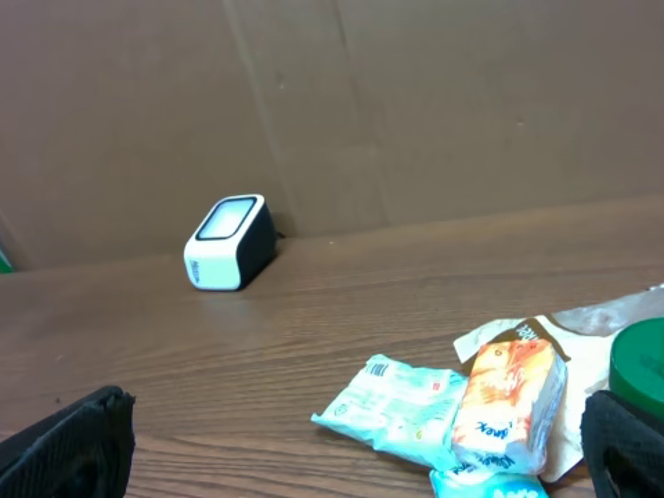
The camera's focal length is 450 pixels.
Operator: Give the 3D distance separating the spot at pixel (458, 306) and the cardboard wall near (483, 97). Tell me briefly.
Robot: Best guess: 26.6 cm.
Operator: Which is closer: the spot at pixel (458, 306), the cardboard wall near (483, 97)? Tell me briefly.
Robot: The spot at pixel (458, 306) is in front.
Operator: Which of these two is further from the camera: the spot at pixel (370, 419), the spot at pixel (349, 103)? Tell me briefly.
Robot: Farther: the spot at pixel (349, 103)
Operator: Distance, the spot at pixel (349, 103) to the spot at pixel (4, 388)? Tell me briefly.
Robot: Close to 52.5 cm.
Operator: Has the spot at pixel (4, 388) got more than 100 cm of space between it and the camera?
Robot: No.
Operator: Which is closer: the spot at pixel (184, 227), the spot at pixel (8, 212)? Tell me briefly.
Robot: Looks like the spot at pixel (184, 227).
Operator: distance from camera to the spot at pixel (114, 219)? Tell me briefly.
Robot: It's 83.2 cm away.
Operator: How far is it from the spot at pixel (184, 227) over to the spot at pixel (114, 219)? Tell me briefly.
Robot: Approximately 14.8 cm.
